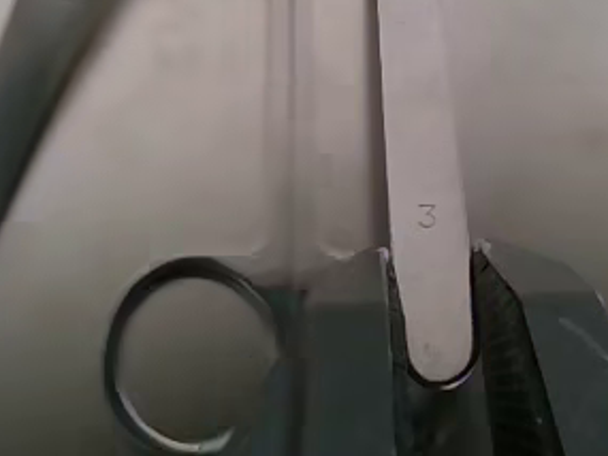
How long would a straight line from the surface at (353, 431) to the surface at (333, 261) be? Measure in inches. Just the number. 1.7
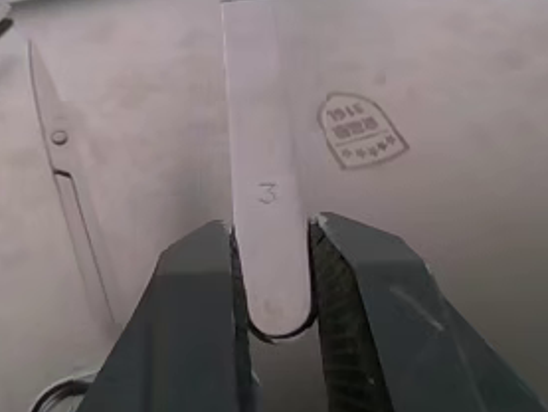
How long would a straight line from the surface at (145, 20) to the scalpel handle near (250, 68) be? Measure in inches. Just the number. 3.5
